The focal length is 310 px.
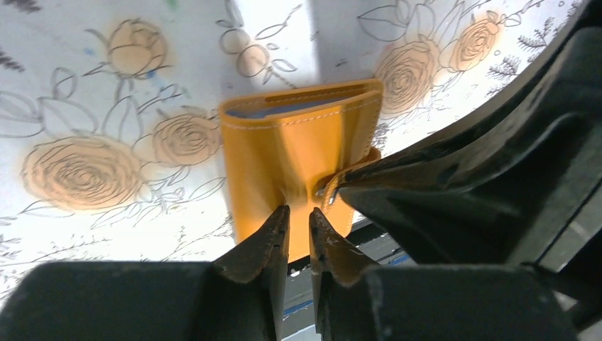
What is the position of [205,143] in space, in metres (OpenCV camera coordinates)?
(-0.042, -0.013, 0.132)

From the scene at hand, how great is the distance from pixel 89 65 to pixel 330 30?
85mm

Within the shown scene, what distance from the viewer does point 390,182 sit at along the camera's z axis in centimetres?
11.6

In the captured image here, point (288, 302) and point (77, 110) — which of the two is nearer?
point (77, 110)

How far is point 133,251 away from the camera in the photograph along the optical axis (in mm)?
159

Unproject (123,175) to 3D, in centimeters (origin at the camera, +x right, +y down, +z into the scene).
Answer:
(-7.5, 0.1, 12.7)

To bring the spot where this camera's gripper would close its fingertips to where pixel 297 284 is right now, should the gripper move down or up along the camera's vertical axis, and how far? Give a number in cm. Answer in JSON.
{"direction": "down", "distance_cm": 7.4}

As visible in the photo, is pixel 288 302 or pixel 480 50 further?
pixel 288 302

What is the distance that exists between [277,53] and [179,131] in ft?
0.164

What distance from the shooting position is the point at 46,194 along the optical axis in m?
0.119

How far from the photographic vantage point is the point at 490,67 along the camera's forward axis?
0.169 meters

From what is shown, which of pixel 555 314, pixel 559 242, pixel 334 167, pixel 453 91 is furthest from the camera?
pixel 453 91

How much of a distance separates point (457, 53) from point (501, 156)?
114 millimetres

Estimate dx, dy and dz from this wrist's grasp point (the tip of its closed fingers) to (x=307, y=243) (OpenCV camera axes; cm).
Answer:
(0.5, 2.2, 3.2)

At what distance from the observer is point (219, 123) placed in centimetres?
12.0

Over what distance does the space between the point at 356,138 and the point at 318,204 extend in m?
0.041

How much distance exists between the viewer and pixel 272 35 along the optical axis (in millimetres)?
112

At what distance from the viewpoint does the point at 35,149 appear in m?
0.107

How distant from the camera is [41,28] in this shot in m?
0.086

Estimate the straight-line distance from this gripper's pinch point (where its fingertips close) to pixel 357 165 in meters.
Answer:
0.039

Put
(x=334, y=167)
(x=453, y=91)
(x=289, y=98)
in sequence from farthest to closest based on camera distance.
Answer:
(x=453, y=91), (x=334, y=167), (x=289, y=98)

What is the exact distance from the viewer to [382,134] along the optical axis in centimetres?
17.2

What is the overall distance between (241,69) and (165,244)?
0.340 feet

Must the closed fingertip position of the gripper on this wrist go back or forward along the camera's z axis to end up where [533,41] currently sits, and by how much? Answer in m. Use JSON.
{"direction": "forward", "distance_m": 0.019}

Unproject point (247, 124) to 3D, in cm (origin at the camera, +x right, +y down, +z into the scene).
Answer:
(-2.1, -1.8, 11.4)

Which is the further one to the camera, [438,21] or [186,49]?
[438,21]

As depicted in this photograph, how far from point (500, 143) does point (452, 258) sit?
0.057 metres
